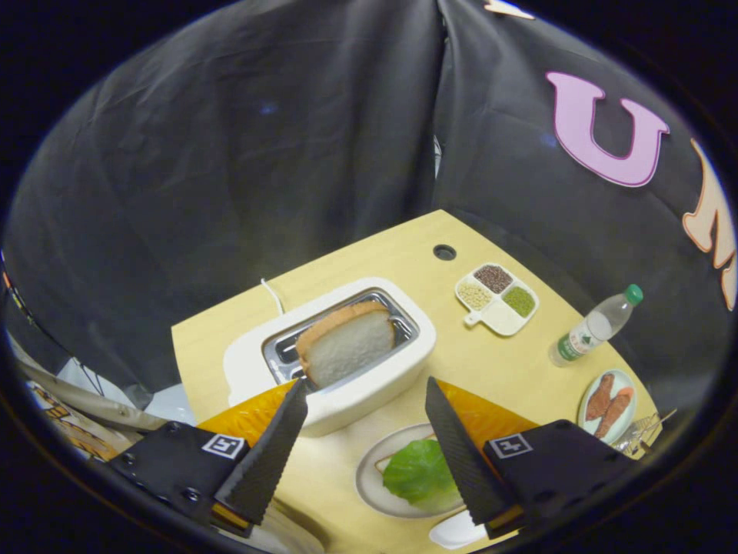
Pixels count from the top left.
straight-line distance the spot at pixel 455,178 to the toaster at 339,384:
68.6cm
the table at 493,362 distance from lens:
36.8cm
distance camera to the toaster at 339,384:
19.9cm
the spot at pixel 477,408 camera distance:
9.4cm
the spot at pixel 451,311 vs the spot at pixel 370,439 farther:
The spot at pixel 451,311
the spot at pixel 504,235 depth (from camera):
62.8cm
estimated depth of the spot at pixel 564,237:
47.0cm
line length the spot at pixel 370,439 to the spot at pixel 564,237:
63.4cm
